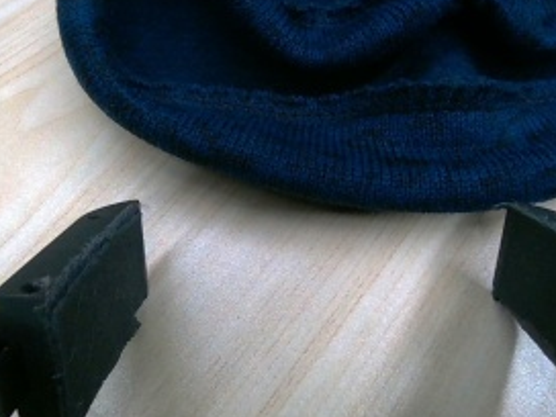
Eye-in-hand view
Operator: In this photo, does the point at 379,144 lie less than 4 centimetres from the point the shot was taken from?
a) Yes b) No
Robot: b) No
